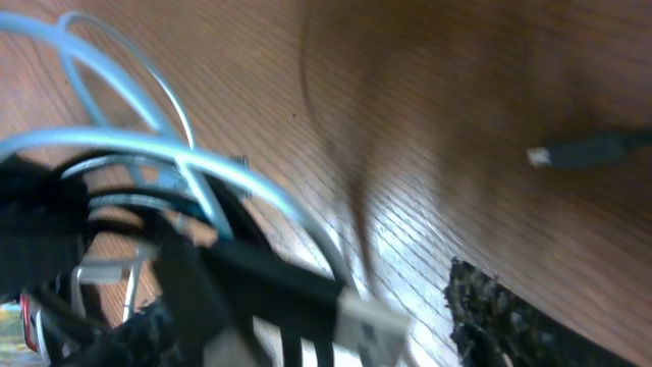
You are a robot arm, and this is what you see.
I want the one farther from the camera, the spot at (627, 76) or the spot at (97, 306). spot at (97, 306)
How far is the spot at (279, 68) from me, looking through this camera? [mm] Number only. 200
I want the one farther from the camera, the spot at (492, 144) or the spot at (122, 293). spot at (122, 293)
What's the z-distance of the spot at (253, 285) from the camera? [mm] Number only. 88
